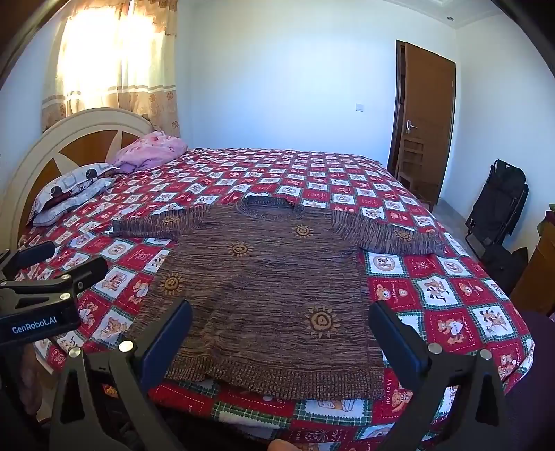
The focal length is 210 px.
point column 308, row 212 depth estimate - 58.9 centimetres.
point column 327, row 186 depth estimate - 81.0 centimetres.
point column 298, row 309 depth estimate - 32.3 centimetres.
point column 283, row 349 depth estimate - 26.7 centimetres.
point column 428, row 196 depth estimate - 216.9 centimetres.
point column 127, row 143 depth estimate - 127.4 centimetres.
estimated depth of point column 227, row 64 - 186.7 centimetres.
